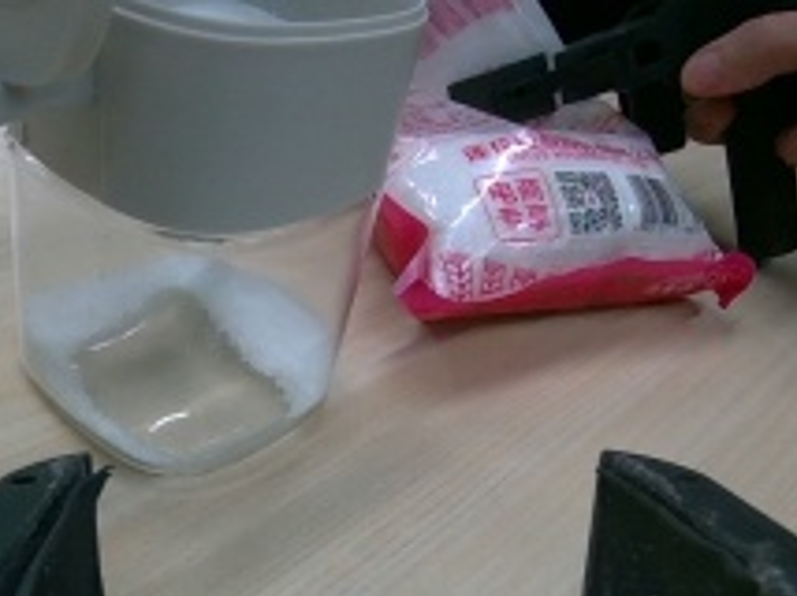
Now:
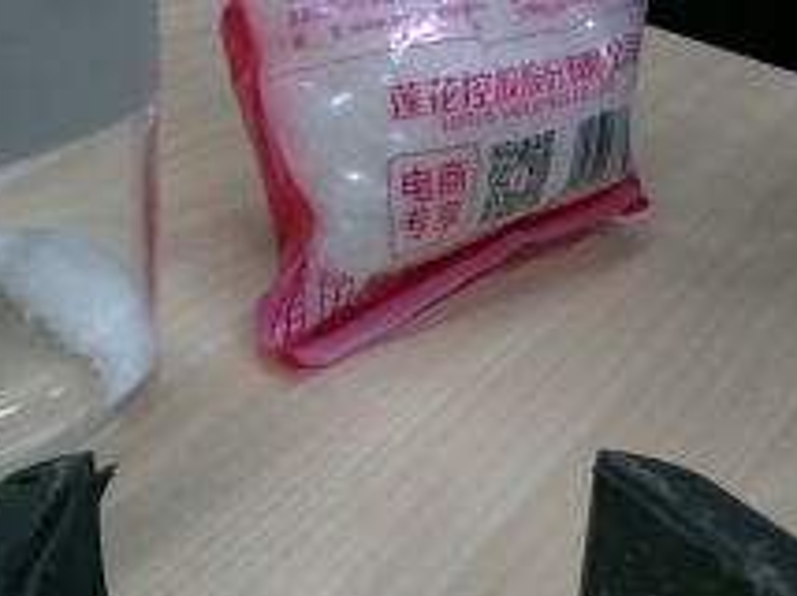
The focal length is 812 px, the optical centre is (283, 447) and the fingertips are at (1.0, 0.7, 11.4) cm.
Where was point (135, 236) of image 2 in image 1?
[340, 289]
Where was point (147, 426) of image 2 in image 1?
[321, 437]
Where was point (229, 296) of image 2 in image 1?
[386, 333]
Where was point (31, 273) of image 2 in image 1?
[231, 304]
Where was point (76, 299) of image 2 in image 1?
[266, 329]
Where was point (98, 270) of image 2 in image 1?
[292, 308]
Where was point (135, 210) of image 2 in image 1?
[345, 269]
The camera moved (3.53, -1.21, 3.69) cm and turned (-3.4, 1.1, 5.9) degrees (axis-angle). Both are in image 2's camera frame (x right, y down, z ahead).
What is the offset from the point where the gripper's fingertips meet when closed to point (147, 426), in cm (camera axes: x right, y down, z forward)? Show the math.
In image 1: (321, 437)
Lens distortion: small
With the camera's turn undone = (321, 437) rotated by (3.4, -1.1, -5.9) degrees = (302, 386)
Shift in x = 302 − 147 = 155 px
Pixels from centre = 302 − 283 = 19 px
Depth = (focal length × move right − pixels from centre × move ahead) / shift = (812 × 3.53 − 19 × 3.69) / 155 = (2866.36 − 70.11) / 155 = 2796.25 / 155 = 18.0 cm
Right of the camera = (x − centre x) × depth / focal length = (147 − 283) × 18.0 / 812 = -3.0 cm
Down from the camera = (y − centre y) × depth / focal length = (426 − 447) × 18.0 / 812 = -0.5 cm
Offset = (right, down, depth) − fingertips = (-3.0, -0.5, 18.0) − (1.0, 0.7, 11.4) = (-4.0, -1.2, 6.6) cm
If I closed now, would that point be between the fingertips? no
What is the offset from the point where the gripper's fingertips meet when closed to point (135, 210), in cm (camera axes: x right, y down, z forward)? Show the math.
In image 1: (345, 269)
Lens distortion: small
With the camera's turn undone = (345, 269) rotated by (3.4, -1.1, -5.9) degrees = (309, 213)
Shift in x = 309 − 135 = 174 px
Pixels from centre = 309 − 283 = 26 px
Depth = (focal length × move right − pixels from centre × move ahead) / shift = (812 × 3.53 − 26 × 3.69) / 174 = (2866.36 − 95.94) / 174 = 2770.42 / 174 = 15.9 cm
Right of the camera = (x − centre x) × depth / focal length = (135 − 283) × 15.9 / 812 = -2.9 cm
Down from the camera = (y − centre y) × depth / focal length = (210 − 447) × 15.9 / 812 = -4.6 cm
Offset = (right, down, depth) − fingertips = (-2.9, -4.6, 15.9) − (1.0, 0.7, 11.4) = (-3.9, -5.3, 4.5) cm
If I closed now, would that point be between the fingertips? no
